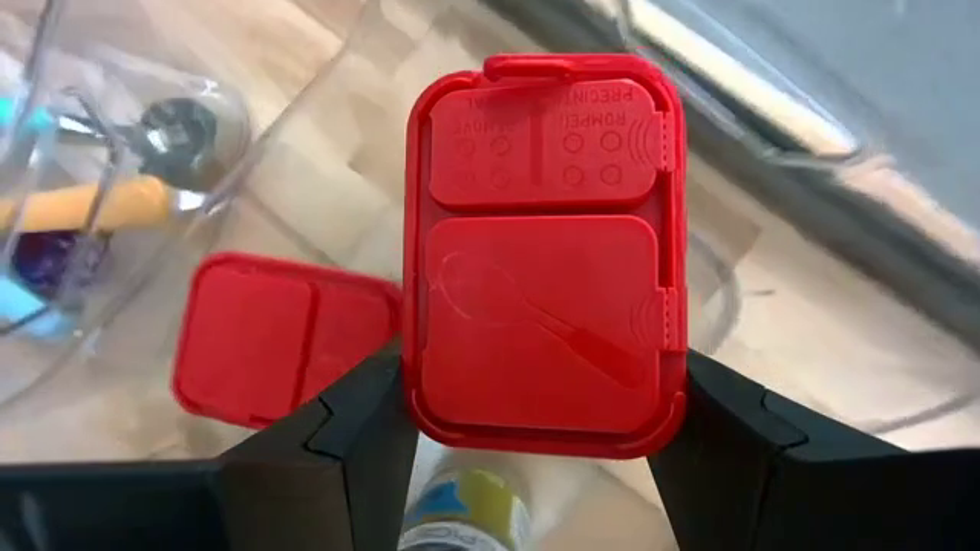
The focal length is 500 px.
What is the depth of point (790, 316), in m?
0.209
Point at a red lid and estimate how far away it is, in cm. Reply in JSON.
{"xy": [545, 322], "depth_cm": 8.0}
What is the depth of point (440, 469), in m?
0.208
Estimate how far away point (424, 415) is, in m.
0.084
